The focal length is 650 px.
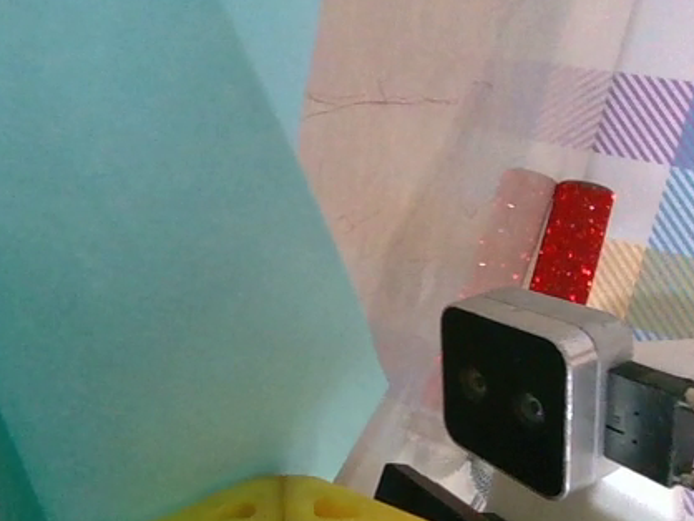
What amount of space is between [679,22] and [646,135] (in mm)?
118

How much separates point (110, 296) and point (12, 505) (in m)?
0.030

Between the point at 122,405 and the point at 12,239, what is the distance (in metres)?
0.024

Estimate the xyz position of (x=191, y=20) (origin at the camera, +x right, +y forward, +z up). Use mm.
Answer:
(-19, 79, 30)

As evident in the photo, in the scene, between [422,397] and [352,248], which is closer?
[352,248]

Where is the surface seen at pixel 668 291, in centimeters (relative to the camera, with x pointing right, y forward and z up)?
(33.5, 71.7, -3.2)

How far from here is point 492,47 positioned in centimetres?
22.3

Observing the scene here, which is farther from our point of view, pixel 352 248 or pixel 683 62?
pixel 683 62

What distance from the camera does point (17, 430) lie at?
0.225 ft

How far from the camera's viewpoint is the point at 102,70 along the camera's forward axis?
6.8cm

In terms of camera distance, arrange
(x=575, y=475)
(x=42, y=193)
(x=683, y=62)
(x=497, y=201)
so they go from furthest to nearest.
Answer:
1. (x=683, y=62)
2. (x=497, y=201)
3. (x=575, y=475)
4. (x=42, y=193)

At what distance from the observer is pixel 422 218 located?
20.3cm

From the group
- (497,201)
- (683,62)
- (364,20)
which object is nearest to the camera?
(364,20)

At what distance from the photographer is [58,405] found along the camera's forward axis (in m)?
0.069

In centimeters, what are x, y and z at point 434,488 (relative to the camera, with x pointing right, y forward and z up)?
(2.6, 19.6, -6.8)

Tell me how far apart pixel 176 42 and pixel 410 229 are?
0.125 m

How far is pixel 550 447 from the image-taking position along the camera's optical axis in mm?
156

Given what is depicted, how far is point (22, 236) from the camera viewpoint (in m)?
0.063

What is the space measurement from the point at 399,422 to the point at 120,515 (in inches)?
7.11

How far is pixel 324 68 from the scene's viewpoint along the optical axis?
0.390 feet

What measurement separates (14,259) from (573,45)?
0.376 meters

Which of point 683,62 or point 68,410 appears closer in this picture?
point 68,410

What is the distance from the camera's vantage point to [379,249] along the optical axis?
0.568 ft
